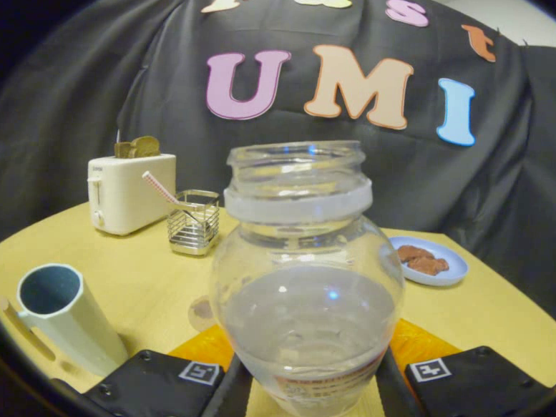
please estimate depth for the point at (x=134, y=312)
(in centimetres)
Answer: About 21.4 centimetres
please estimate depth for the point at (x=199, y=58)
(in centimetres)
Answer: About 66.9 centimetres
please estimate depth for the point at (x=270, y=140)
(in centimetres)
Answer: About 70.5 centimetres
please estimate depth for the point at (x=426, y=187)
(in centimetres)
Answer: About 64.0 centimetres
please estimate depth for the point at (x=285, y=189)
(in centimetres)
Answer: About 6.4 centimetres
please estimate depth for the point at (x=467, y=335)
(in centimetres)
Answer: About 17.5 centimetres
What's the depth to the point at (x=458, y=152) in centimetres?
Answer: About 59.1 centimetres
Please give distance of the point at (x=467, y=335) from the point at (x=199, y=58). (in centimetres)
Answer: About 111.3 centimetres
